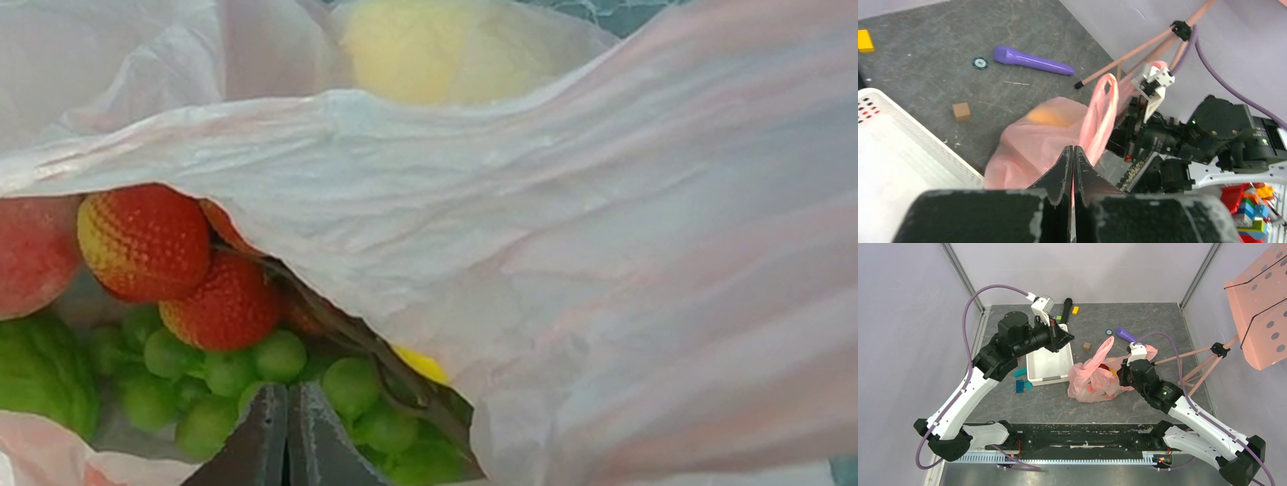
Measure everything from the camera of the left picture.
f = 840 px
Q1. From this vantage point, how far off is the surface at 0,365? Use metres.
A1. 0.253 m

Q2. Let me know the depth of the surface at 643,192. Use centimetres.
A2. 19.2 cm

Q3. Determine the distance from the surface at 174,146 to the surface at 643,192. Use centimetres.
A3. 10.1 cm

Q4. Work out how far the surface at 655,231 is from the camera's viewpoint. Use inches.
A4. 7.5 in

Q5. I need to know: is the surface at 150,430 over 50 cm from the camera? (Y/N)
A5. N

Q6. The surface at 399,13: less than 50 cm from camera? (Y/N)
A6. Y

